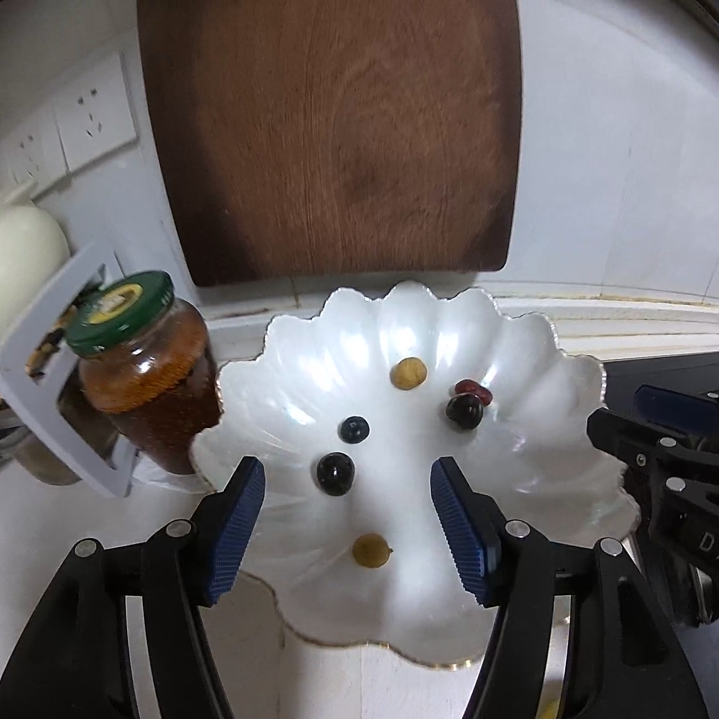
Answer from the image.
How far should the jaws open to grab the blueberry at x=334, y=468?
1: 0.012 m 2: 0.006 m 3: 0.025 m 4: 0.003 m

3: 0.025 m

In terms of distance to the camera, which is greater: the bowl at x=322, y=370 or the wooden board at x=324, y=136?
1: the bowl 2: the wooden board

1: the bowl

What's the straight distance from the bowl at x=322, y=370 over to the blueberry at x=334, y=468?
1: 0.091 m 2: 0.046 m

1: 0.091 m

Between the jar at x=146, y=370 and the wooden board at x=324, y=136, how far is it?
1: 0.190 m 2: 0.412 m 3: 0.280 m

1: 0.190 m

